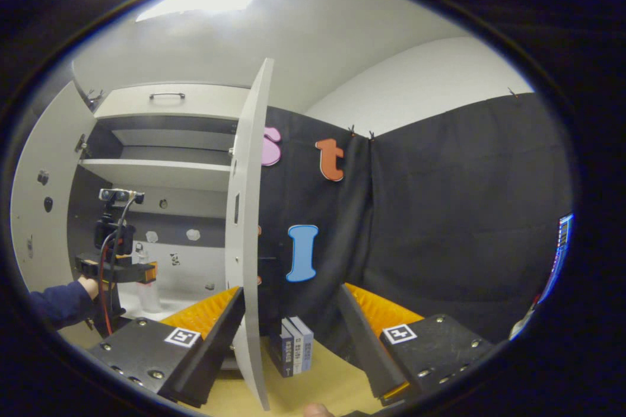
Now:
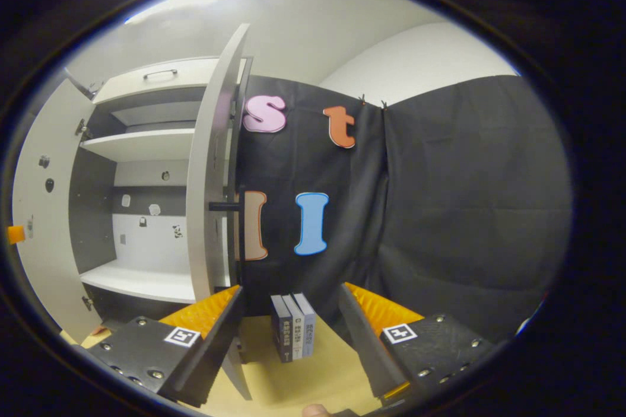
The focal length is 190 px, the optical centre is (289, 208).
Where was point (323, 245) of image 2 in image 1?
[313, 272]
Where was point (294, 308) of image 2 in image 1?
[292, 329]
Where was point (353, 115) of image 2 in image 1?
[343, 147]
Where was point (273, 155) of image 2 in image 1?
[268, 188]
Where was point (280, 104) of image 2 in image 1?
[276, 136]
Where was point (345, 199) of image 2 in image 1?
[333, 230]
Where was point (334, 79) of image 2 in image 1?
[321, 108]
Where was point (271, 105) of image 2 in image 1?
[267, 137]
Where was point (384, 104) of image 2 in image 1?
[371, 134]
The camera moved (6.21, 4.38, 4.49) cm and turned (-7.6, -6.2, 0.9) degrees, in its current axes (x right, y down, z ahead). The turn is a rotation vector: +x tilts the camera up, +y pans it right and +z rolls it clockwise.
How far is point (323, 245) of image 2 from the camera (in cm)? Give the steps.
Match in image 1: (313, 272)
Lens distortion: too large to triangulate
Estimated depth ≈ 87.5 cm
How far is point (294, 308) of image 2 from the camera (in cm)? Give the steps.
Match in image 1: (292, 329)
Lens distortion: too large to triangulate
Estimated depth ≈ 49.5 cm
